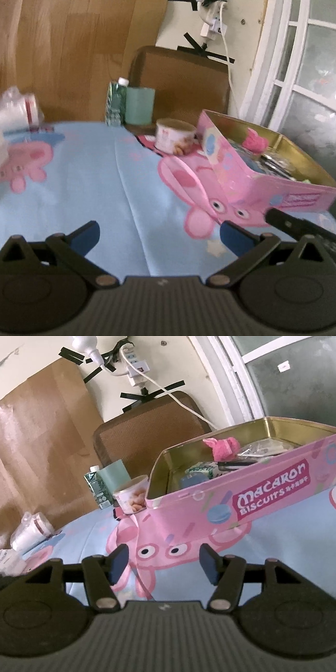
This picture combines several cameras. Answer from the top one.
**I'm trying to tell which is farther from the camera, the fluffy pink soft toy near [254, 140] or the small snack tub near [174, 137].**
Comparing how far the fluffy pink soft toy near [254, 140] and the small snack tub near [174, 137] are from the camera, the farther is the fluffy pink soft toy.

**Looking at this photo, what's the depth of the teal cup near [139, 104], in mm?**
Looking through the camera, the teal cup near [139, 104] is about 491 mm away.

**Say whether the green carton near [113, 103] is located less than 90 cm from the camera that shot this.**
Yes

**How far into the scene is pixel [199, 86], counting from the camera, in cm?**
The distance from the camera to pixel [199, 86] is 58.6 cm.

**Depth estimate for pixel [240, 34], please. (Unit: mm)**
Pixel [240, 34] sits 550 mm from the camera.

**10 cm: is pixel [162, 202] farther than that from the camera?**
Yes

